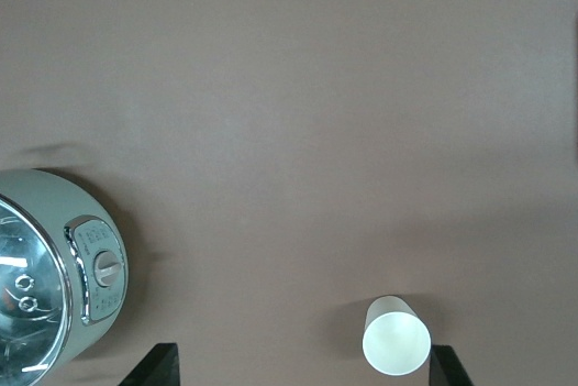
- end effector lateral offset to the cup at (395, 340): 8 cm to the right.
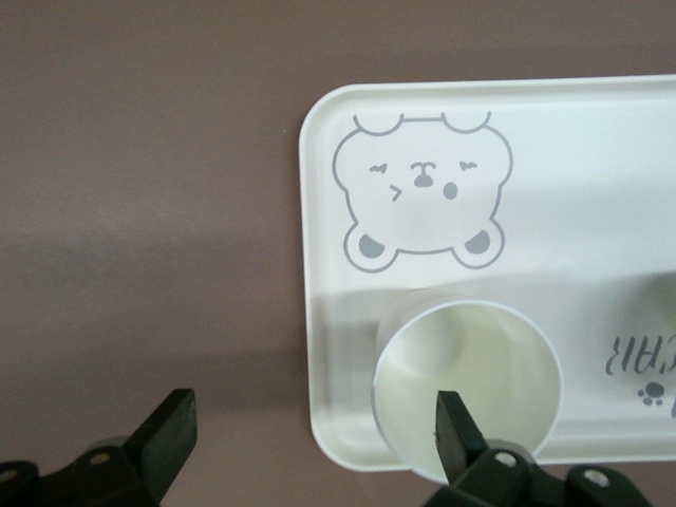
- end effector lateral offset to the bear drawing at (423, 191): 6 cm to the right.
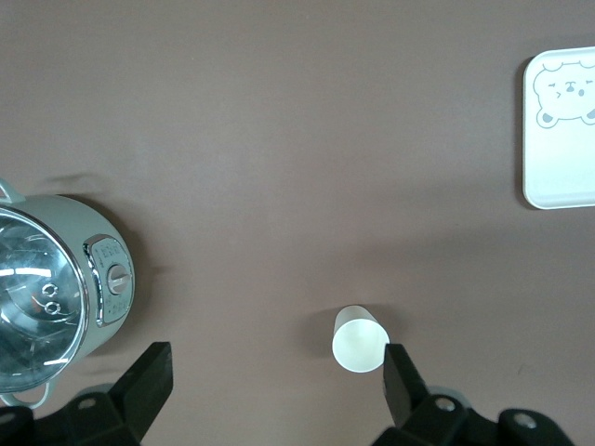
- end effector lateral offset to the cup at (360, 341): 9 cm to the right.
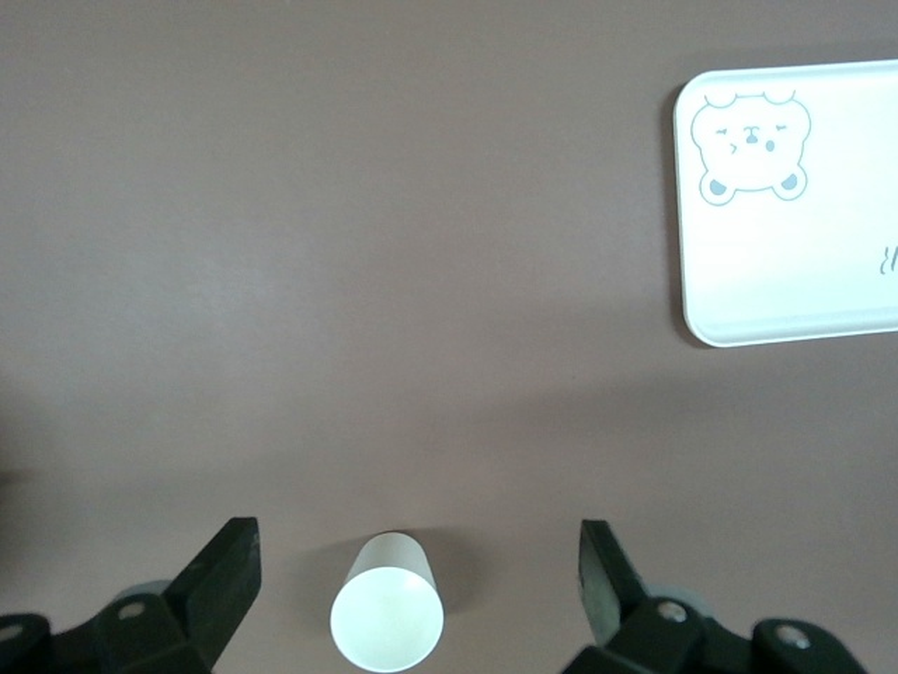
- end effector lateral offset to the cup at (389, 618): 3 cm to the left.
